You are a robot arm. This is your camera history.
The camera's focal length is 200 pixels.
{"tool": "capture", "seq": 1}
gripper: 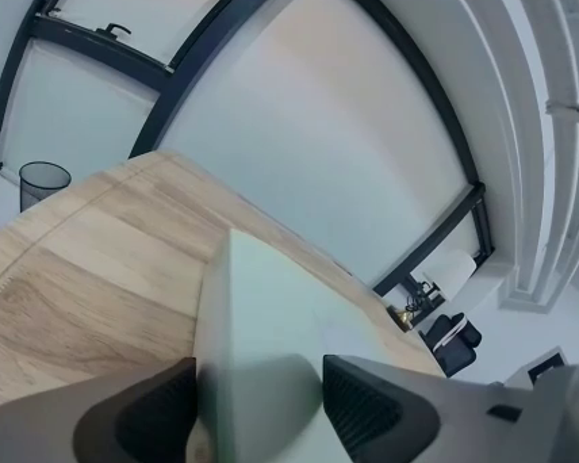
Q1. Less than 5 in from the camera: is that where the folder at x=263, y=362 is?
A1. Yes

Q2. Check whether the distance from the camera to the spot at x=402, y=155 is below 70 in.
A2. Yes

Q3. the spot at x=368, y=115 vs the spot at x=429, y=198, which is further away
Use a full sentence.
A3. Of the spot at x=368, y=115 and the spot at x=429, y=198, the one farther from the camera is the spot at x=429, y=198.

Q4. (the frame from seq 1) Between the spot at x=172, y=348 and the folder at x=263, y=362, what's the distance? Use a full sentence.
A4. The 3D distance between the spot at x=172, y=348 and the folder at x=263, y=362 comes to 2.8 in.

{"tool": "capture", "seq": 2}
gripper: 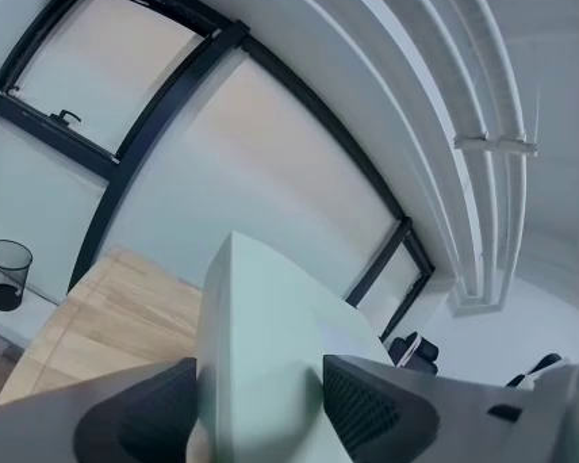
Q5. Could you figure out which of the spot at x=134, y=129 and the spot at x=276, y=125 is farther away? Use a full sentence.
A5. As for the spot at x=134, y=129 and the spot at x=276, y=125, the farther away is the spot at x=276, y=125.

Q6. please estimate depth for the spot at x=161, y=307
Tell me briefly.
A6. The spot at x=161, y=307 is at a depth of 15.4 in.

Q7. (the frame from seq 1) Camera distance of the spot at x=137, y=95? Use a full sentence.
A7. The camera sees the spot at x=137, y=95 at a depth of 24.0 in.

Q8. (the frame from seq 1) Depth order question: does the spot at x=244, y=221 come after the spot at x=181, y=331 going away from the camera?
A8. Yes

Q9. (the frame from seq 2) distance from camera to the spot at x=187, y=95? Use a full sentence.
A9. From the lens, the spot at x=187, y=95 is about 28.2 in away.

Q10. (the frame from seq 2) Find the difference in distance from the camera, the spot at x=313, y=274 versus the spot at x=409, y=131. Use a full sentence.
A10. The depth offset of the spot at x=313, y=274 relative to the spot at x=409, y=131 is 12.7 in.

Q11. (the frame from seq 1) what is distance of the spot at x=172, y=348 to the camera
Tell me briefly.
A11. The spot at x=172, y=348 sits 4.1 in from the camera.

